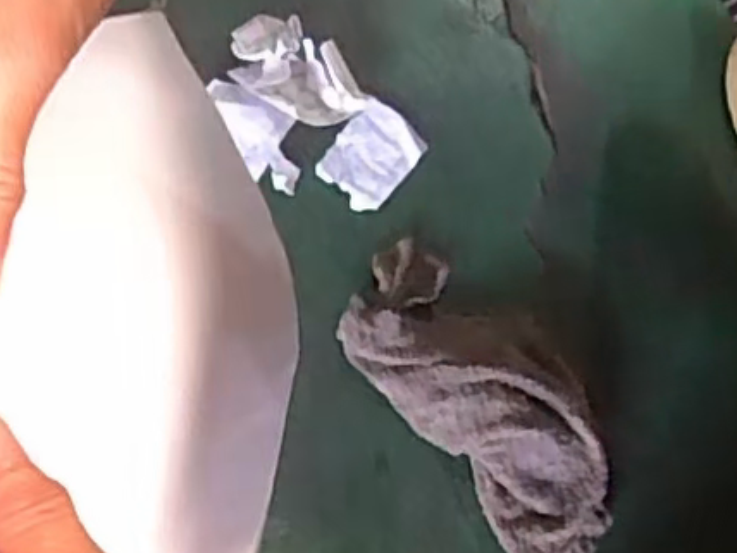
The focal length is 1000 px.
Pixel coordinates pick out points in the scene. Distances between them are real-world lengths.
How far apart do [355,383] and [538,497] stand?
0.131 metres

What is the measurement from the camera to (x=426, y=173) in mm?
686

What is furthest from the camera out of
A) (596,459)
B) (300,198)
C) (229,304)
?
(300,198)

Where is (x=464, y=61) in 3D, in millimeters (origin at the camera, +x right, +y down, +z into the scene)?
(69, -156, 720)

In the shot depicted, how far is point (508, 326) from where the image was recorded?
64.8cm

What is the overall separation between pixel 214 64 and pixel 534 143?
0.230 metres

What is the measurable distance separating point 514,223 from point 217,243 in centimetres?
34.8

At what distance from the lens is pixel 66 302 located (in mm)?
342

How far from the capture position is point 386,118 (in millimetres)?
691

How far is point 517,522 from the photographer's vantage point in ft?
1.974

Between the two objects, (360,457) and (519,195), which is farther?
(519,195)

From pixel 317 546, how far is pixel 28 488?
0.398m

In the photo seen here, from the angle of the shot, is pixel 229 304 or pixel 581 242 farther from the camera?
pixel 581 242

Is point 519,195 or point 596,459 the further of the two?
point 519,195

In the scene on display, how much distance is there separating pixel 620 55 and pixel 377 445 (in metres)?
0.335

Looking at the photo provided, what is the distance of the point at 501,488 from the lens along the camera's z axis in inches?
23.97

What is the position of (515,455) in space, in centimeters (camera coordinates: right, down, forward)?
(8.8, 10.7, 60.4)

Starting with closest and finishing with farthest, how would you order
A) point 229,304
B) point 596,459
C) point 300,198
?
point 229,304 → point 596,459 → point 300,198

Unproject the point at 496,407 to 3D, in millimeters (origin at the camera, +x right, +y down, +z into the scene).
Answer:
(77, 79, 607)

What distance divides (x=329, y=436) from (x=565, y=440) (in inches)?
5.61

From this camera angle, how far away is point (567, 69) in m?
0.730

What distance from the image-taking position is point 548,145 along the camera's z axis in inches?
27.52

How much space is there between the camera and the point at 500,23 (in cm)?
71.2
